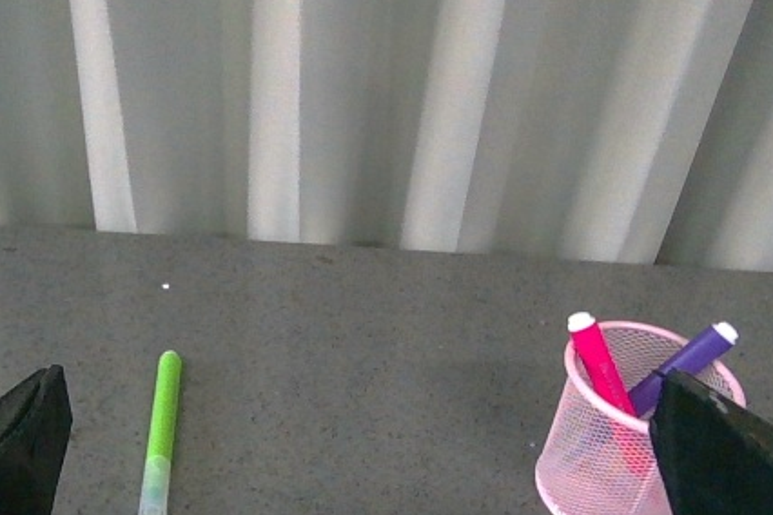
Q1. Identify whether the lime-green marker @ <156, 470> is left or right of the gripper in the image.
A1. left

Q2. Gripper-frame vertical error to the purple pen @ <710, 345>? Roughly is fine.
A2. 17 centimeters down

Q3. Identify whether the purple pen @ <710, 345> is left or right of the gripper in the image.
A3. right

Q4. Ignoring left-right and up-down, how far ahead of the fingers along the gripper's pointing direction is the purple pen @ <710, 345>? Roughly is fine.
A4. 23 centimeters

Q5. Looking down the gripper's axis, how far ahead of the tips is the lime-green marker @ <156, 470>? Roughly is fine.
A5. 23 centimeters

